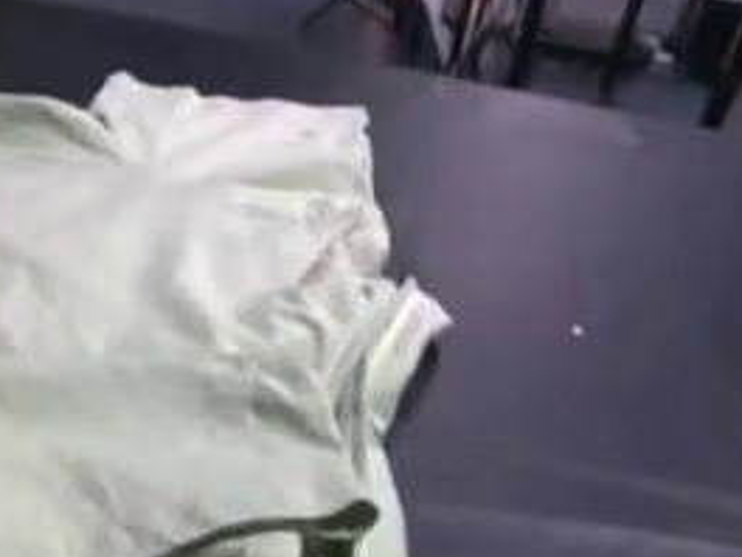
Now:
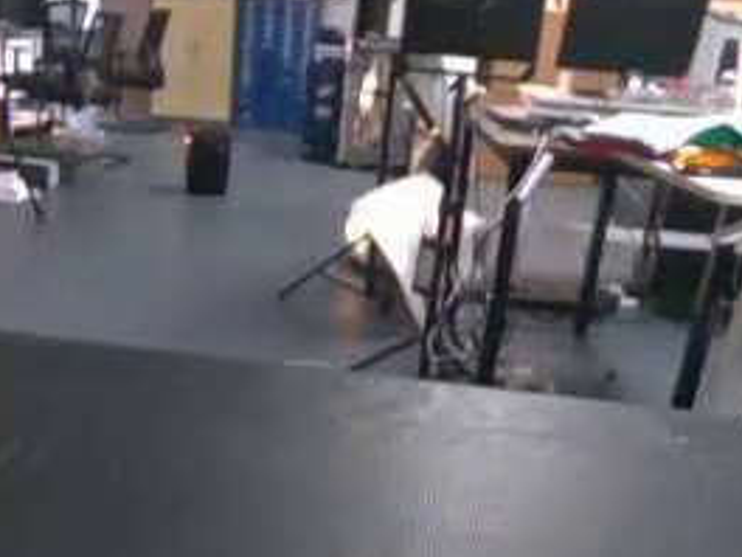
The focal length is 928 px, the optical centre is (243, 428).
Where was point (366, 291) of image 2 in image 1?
[394, 23]
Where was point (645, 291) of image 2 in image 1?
[682, 47]
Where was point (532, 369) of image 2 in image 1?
hidden
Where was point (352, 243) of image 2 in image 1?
out of view
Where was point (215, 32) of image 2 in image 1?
out of view
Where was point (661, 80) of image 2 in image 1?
out of view
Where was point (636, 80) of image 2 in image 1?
out of view
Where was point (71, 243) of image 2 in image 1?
out of view
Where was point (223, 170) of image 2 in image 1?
out of view
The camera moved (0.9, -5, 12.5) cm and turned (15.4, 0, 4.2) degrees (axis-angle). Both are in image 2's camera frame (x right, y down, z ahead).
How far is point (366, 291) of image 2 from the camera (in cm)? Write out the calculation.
Same point in image 1: (394, 23)
Lens distortion: small
With the camera's turn undone = (394, 23) rotated by (-15.4, 0, -4.2) degrees = (364, 286)
Disparity in y = 286 − 291 = -5 px, too small to triangulate
Depth by eye ≈ 362.8 cm
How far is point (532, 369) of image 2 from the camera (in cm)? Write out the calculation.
Same point in image 1: hidden, so can't triangulate
Depth by eye ≈ 293.2 cm
